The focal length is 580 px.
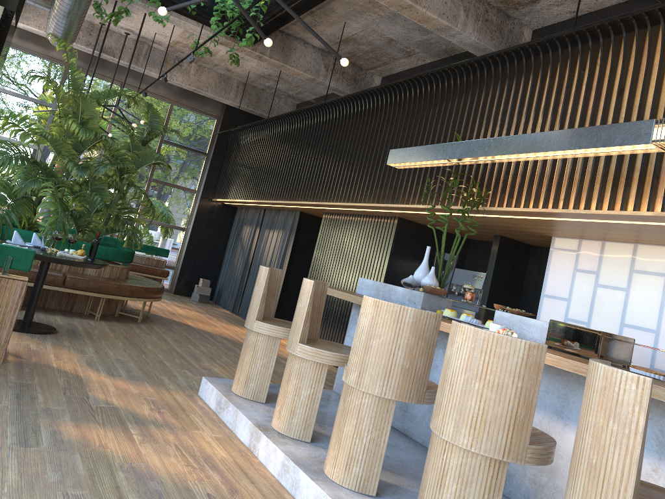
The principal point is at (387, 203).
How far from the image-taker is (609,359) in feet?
10.3

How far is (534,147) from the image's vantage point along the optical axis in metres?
4.01

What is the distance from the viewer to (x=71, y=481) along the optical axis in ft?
8.71

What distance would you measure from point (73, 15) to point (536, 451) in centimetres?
737

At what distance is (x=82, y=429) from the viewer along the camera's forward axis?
3.32 m

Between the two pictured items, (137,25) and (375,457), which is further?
(137,25)

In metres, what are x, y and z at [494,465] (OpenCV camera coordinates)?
(0.43, 1.05, 2.31)

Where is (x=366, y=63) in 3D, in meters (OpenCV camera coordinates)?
(-0.33, -2.19, 9.06)

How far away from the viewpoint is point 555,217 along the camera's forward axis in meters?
4.65

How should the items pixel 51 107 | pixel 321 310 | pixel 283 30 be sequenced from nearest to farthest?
pixel 321 310 < pixel 283 30 < pixel 51 107

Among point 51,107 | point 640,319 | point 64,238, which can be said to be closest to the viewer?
point 640,319

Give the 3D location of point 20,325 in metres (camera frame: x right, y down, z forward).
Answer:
(-3.50, 1.16, 5.51)

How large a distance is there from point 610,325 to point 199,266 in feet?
29.6

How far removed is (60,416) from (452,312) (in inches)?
103

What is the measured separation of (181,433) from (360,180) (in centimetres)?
404

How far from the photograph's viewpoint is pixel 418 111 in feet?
21.4

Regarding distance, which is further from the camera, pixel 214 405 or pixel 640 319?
pixel 640 319

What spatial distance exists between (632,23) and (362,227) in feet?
14.6

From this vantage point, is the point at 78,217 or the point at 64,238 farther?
the point at 78,217

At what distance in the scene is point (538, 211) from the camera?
4588 millimetres

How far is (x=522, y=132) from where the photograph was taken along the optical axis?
5016 millimetres

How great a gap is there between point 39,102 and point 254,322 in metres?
8.54

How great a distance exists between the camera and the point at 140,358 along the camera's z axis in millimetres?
5411
